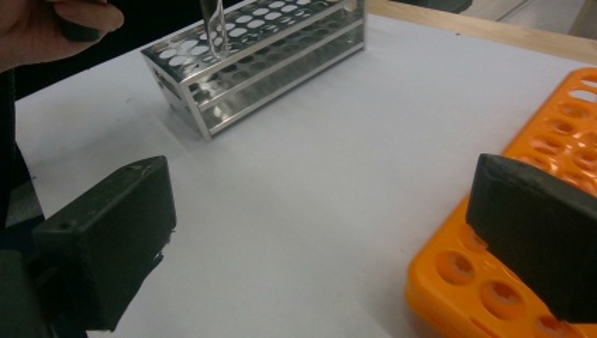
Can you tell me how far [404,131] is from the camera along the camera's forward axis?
290 mm

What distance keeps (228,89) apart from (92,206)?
0.257 m

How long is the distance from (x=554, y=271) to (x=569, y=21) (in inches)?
91.80

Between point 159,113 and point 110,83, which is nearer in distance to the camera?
point 159,113

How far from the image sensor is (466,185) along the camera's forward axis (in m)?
0.239

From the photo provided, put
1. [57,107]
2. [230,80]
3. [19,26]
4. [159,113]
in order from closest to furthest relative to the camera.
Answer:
1. [19,26]
2. [230,80]
3. [159,113]
4. [57,107]

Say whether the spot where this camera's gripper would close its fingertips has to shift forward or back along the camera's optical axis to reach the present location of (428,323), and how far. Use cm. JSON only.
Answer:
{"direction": "forward", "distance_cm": 5.4}

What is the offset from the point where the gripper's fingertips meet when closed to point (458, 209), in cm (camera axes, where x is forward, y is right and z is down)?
(6.1, 8.2, 1.6)

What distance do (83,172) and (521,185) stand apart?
0.367 m

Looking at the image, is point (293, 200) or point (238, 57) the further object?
point (238, 57)

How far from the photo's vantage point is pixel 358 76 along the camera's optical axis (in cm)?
36.2

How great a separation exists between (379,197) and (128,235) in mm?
202

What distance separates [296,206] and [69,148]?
281mm

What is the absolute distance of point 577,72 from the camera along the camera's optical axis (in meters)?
0.241

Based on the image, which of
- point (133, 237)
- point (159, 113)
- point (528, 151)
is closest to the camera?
point (133, 237)

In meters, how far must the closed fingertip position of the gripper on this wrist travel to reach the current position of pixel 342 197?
0.140

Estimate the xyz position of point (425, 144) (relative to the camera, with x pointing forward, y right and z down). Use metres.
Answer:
(0.275, 0.115, -0.022)

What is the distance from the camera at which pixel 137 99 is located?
0.399m

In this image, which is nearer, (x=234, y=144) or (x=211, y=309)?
(x=211, y=309)

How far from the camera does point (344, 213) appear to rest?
0.782 feet

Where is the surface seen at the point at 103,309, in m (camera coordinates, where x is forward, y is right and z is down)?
(0.061, -0.039, 0.028)

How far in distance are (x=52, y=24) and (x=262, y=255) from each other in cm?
23.6

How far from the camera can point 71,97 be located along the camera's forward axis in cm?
42.6

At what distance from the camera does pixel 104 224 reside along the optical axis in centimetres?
6.2

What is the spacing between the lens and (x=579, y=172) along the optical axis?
0.177m

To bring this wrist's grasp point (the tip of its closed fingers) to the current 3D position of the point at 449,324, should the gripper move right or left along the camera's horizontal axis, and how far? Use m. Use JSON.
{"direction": "right", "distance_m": 0.062}

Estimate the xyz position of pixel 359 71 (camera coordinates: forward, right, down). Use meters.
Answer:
(0.371, 0.075, -0.118)
